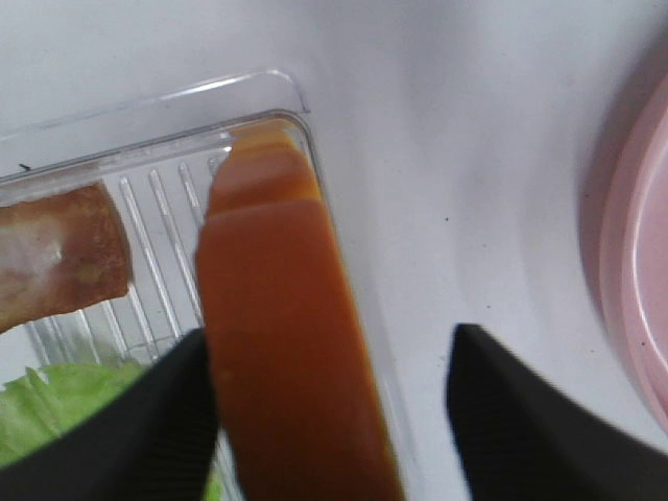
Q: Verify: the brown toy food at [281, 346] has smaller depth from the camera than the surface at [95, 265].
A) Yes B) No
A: A)
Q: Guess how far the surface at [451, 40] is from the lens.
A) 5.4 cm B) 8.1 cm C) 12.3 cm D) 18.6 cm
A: D)
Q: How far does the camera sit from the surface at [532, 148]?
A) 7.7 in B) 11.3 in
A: A)
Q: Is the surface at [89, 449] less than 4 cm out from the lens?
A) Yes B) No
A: B)
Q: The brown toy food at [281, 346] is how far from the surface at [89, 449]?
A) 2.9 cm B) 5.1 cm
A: A)
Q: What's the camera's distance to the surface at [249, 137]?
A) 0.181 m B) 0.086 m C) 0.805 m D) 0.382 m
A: A)
